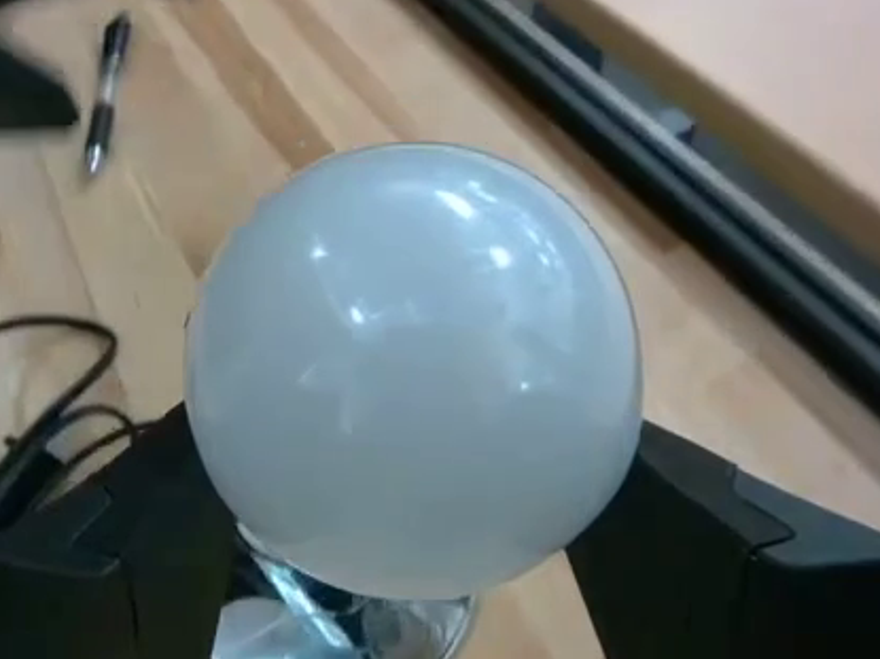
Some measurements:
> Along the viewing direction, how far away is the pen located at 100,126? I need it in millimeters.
373
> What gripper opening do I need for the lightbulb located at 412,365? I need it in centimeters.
5.1
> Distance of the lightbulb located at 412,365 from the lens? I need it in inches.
2.8
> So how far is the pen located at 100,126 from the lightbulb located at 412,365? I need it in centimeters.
34.9
